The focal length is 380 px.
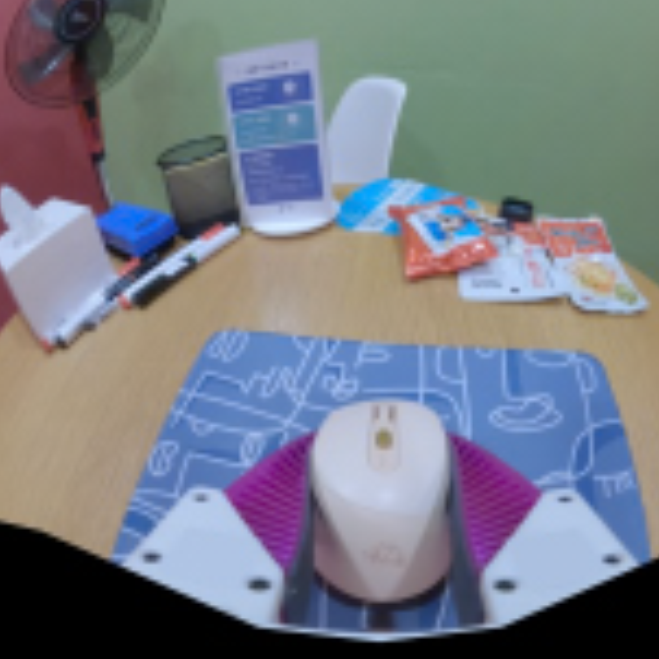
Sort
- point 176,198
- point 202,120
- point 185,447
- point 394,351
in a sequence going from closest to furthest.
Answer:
point 185,447, point 394,351, point 176,198, point 202,120

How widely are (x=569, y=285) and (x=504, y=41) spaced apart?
0.930 meters

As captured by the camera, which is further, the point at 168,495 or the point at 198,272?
the point at 198,272

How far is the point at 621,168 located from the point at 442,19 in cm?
76.3

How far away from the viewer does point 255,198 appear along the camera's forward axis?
38.9 centimetres

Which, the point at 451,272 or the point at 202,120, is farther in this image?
the point at 202,120

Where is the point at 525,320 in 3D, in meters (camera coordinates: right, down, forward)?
(0.157, -0.005, 0.279)

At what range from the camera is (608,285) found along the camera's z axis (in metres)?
0.290

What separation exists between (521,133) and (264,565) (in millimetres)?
1229

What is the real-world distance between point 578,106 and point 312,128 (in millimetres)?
1016

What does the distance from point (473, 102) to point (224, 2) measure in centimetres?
83.9

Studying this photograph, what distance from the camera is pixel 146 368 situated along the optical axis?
280mm

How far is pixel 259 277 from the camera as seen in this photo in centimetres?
35.4

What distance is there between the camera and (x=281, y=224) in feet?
1.325

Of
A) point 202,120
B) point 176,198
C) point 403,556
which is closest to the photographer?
point 403,556

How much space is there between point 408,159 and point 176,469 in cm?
112.5

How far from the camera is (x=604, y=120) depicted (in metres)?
0.818

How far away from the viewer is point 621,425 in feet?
0.632

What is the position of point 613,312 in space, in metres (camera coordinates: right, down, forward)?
(0.247, -0.010, 0.268)

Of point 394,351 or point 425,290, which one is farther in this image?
point 425,290

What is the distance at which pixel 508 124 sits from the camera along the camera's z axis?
93.2 cm

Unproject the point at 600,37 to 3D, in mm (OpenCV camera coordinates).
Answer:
(759, -845, 632)

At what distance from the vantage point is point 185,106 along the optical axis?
1.065m
